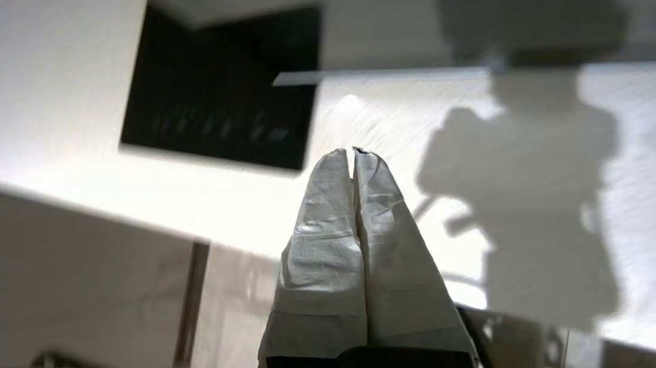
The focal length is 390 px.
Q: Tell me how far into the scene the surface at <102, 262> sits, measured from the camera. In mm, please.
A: It's 1104mm away.
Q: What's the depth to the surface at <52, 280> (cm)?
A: About 98.7cm.
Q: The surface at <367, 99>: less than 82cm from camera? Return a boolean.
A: True
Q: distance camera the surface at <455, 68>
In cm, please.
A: The surface at <455, 68> sits about 37.6cm away.
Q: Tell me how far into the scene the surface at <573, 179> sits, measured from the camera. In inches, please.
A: Depth: 13.1in.
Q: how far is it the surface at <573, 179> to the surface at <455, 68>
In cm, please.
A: Roughly 14.4cm in a straight line.
